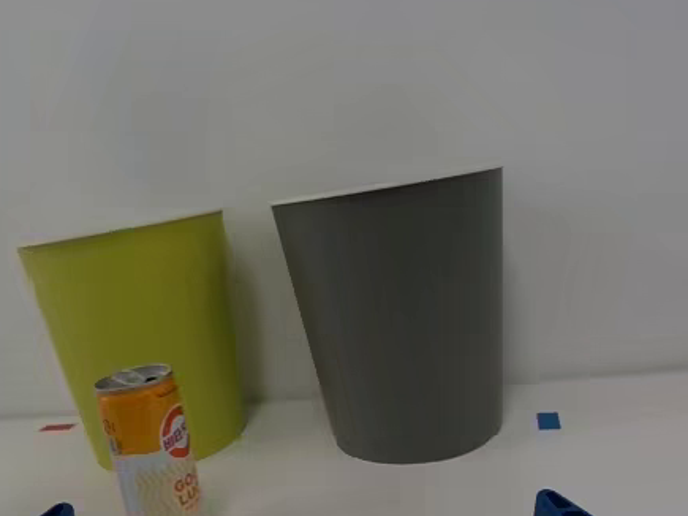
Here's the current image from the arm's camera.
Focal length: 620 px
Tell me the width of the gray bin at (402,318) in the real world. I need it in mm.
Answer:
To fit around the gray bin at (402,318), the fingers should spread 165 millimeters.
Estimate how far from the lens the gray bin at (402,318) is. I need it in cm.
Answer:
The gray bin at (402,318) appears at a camera distance of 47.8 centimeters.
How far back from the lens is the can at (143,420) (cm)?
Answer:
From where the picture was taken, the can at (143,420) is about 39.6 centimeters away.
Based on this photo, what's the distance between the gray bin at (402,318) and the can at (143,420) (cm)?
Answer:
From the gray bin at (402,318) to the can at (143,420) it is 20.7 centimeters.
